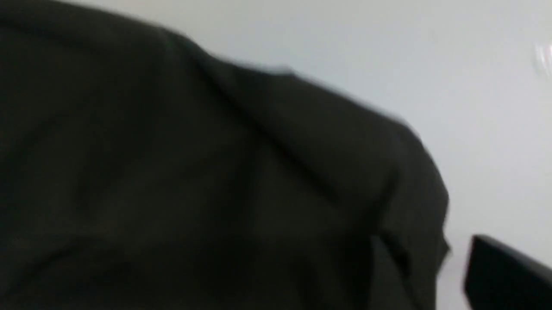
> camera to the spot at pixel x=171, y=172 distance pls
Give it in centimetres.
The camera's distance to the spot at pixel x=171, y=172 comes out to 24 centimetres.
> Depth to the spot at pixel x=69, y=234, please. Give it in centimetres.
The spot at pixel x=69, y=234 is at a depth of 22 centimetres.
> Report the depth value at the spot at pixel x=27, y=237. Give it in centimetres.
The z-distance from the camera to the spot at pixel x=27, y=237 is 22 centimetres.
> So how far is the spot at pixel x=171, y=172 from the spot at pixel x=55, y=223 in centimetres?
From the spot at pixel x=171, y=172 to the spot at pixel x=55, y=223 it is 7 centimetres.
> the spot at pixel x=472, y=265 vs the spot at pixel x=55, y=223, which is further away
When the spot at pixel x=472, y=265 and the spot at pixel x=55, y=223 are compared by camera distance, the farther is the spot at pixel x=55, y=223.
